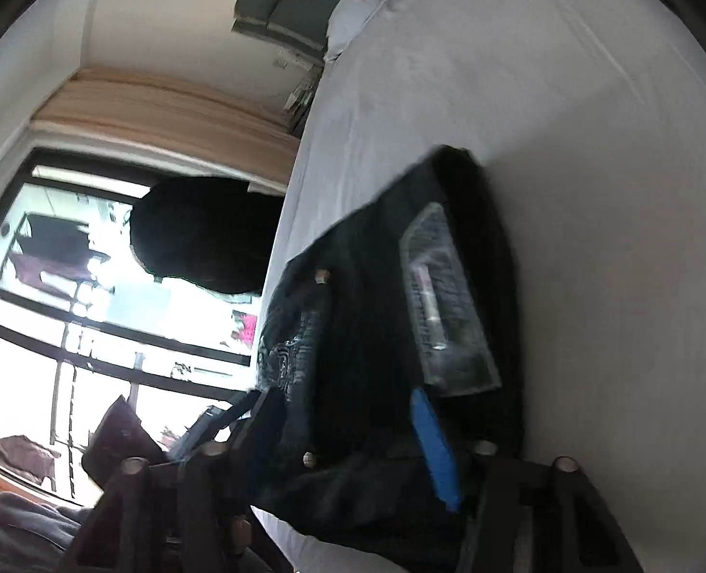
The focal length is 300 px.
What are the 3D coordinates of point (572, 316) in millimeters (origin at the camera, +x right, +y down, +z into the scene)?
(96, 10, 103)

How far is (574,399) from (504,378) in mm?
34

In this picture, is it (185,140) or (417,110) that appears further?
(185,140)

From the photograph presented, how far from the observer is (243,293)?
3.957 feet

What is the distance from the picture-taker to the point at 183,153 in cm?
141.6

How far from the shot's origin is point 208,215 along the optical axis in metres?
1.109

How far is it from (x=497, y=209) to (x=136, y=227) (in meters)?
1.382

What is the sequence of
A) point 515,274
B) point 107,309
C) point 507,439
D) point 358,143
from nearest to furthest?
point 507,439
point 515,274
point 358,143
point 107,309

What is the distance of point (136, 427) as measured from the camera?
11.1 centimetres

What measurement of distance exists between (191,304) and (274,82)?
6.744 feet

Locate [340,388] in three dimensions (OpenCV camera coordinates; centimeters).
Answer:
(-0.7, 5.8, 16.1)

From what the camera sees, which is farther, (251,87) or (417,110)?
(251,87)

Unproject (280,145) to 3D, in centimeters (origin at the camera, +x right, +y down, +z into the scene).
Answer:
(-46.4, -93.6, 175.3)

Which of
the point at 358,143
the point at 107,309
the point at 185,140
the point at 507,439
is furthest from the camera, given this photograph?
the point at 107,309

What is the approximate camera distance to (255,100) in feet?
6.102

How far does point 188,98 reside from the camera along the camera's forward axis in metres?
1.494

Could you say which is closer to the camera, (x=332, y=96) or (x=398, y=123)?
(x=398, y=123)

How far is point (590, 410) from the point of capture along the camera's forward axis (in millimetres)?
82

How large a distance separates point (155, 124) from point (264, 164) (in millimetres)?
789

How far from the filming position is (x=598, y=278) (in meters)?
0.096

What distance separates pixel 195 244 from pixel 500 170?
1172 mm

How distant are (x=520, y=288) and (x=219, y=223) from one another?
1199 millimetres

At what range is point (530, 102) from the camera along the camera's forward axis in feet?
0.478
